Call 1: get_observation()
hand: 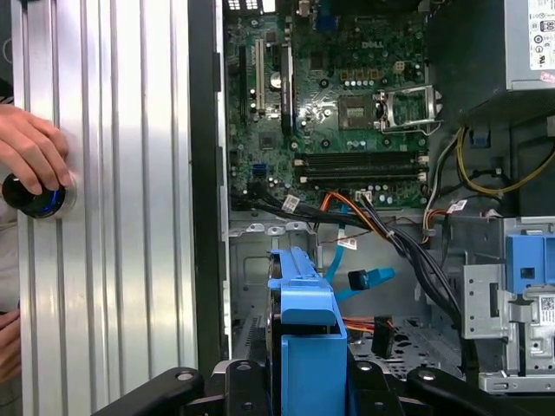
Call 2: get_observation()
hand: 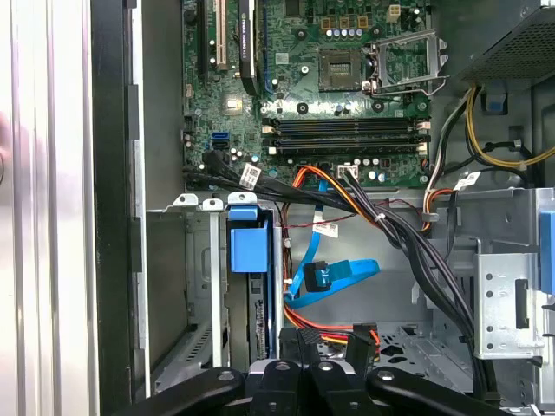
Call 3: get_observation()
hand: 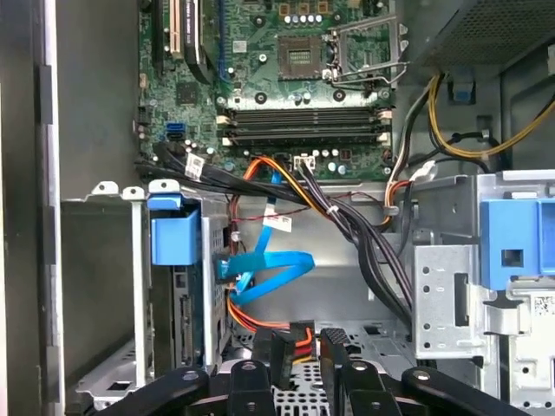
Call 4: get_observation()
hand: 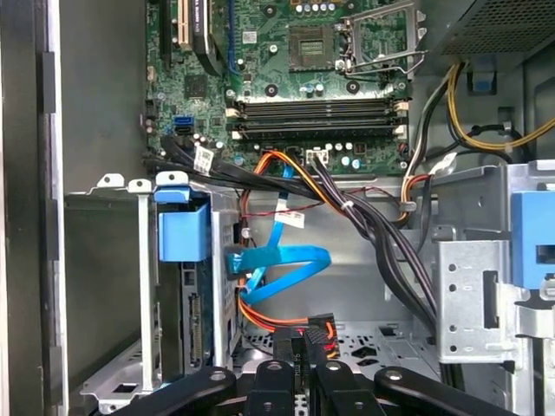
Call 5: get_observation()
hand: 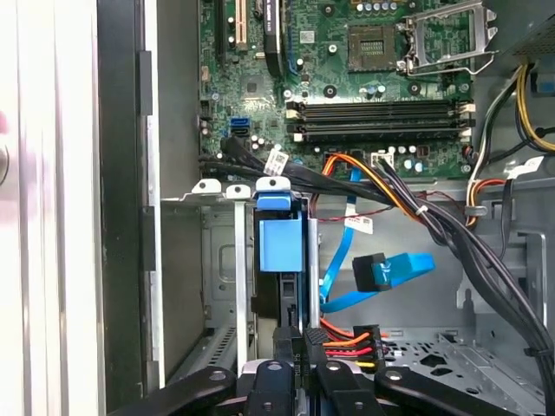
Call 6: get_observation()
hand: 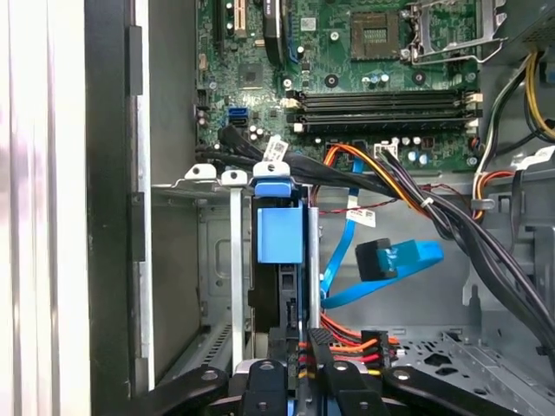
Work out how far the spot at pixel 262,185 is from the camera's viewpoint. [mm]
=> 158 millimeters
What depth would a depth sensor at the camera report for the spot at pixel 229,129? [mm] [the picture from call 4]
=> 302 millimeters
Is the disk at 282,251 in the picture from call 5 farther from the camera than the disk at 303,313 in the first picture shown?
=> yes
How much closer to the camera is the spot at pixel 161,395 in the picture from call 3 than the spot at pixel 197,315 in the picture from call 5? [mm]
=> 203 millimeters
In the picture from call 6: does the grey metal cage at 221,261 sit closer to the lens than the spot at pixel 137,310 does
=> no
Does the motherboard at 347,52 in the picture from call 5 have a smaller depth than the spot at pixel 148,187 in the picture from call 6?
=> no
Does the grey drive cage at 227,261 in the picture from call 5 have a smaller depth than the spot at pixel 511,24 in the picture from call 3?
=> no
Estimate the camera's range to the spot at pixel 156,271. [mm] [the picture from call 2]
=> 270 millimeters
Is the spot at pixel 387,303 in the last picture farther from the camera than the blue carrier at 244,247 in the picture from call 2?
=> yes
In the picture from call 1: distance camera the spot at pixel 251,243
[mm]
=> 443 millimeters
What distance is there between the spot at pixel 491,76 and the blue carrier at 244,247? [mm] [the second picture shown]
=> 270 millimeters
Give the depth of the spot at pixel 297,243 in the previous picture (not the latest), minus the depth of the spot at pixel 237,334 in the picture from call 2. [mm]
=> -37 millimeters
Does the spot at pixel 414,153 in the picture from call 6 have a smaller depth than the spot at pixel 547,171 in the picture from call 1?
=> yes
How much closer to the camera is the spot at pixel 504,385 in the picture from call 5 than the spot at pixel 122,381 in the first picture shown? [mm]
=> 230 millimeters
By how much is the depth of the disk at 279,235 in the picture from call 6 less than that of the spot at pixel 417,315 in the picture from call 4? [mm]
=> 43 millimeters
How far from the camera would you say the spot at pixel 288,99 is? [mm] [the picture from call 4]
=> 318 millimeters
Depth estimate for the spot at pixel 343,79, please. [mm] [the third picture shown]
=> 324 millimeters
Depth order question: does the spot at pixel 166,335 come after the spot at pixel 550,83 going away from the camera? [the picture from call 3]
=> no
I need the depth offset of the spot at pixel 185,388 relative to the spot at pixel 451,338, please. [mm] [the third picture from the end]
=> -66 millimeters
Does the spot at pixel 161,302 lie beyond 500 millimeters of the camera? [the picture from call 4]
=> no
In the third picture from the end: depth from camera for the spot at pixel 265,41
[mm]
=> 320 millimeters
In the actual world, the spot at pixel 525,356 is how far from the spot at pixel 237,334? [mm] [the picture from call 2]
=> 168 millimeters
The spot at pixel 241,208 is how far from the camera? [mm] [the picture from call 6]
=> 169 millimeters
